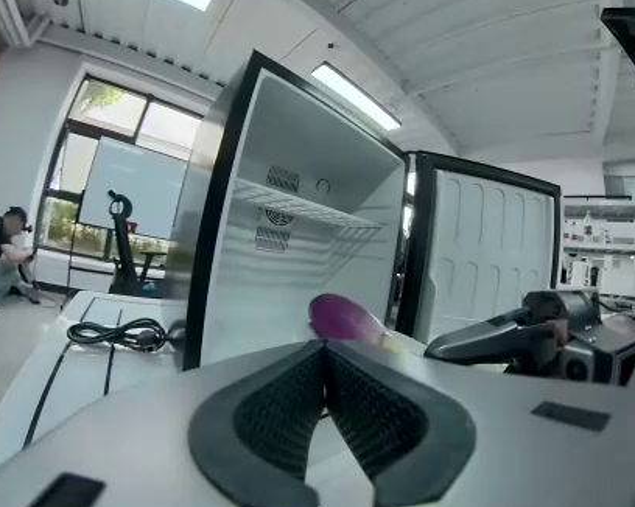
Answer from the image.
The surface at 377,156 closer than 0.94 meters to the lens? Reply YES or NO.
YES
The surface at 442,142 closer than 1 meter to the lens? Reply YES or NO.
NO
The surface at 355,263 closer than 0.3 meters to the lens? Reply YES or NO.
NO
